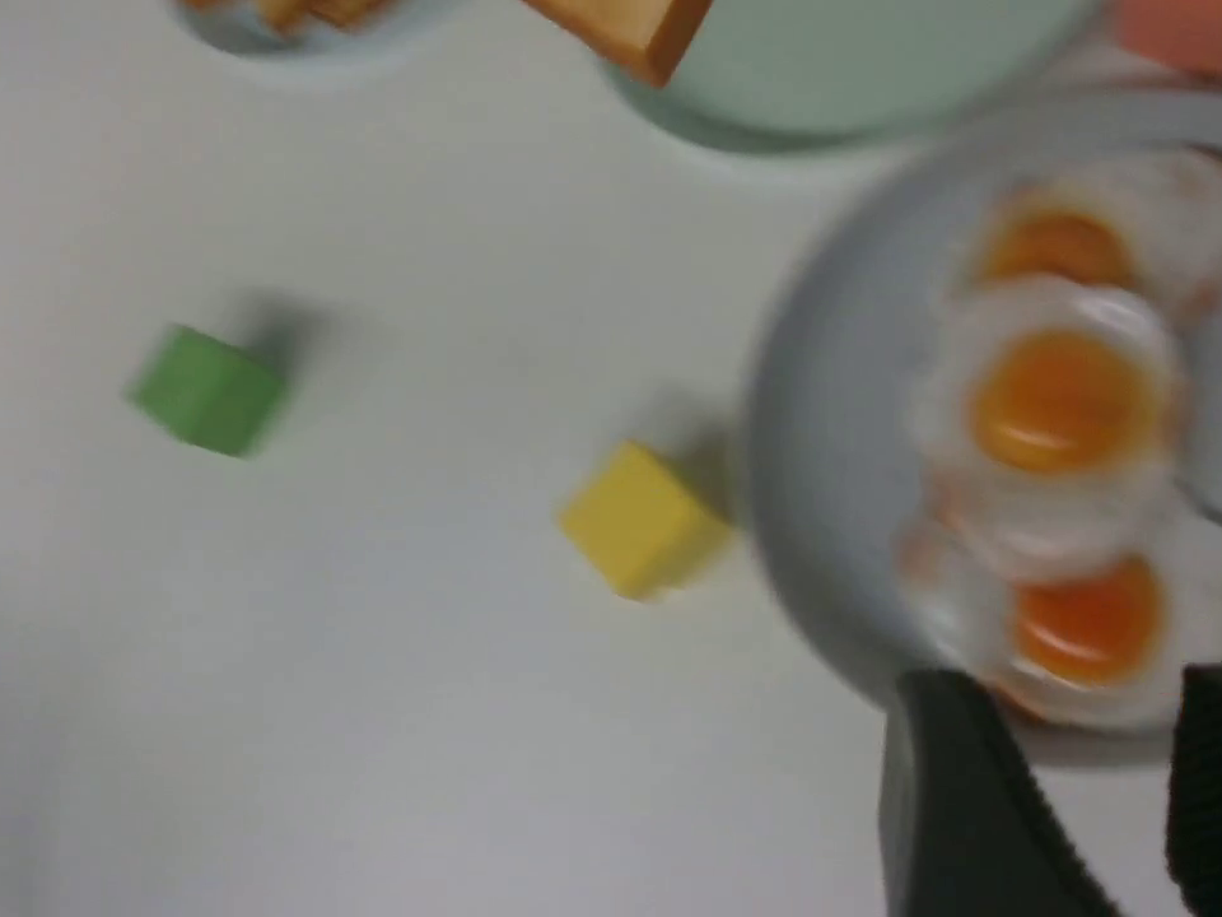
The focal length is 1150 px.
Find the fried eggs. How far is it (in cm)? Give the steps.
Location: (1060, 406)
Endpoints: (1019, 580), (1068, 281)
Size in pixels = sqrt((1068 - 1019)^2 + (580 - 281)^2) = 303 px
Physical size: about 8.3 cm
Distance = focal length * physical size / size in pixels = 1150 * 8.3 / 303 = 31.5 cm
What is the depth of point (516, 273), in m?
0.414
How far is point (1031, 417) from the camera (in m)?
0.309
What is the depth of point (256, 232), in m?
0.470
